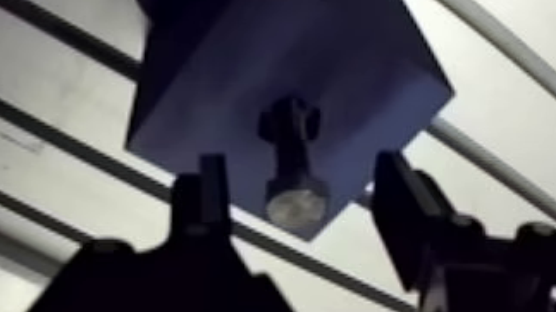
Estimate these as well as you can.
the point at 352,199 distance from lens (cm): 21.9
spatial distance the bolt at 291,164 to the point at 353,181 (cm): 4.1
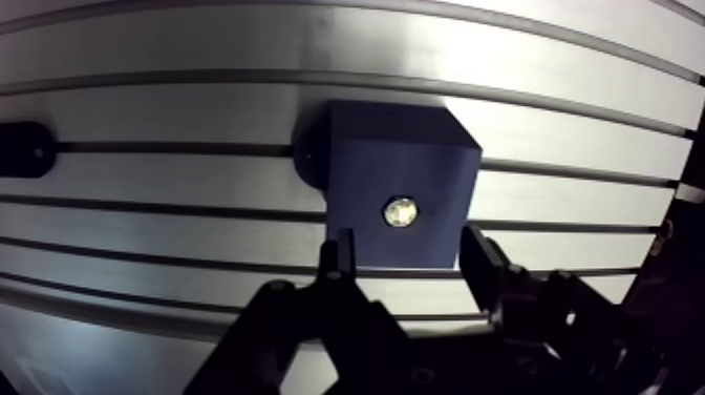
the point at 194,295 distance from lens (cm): 32.7
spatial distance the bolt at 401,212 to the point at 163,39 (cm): 17.8
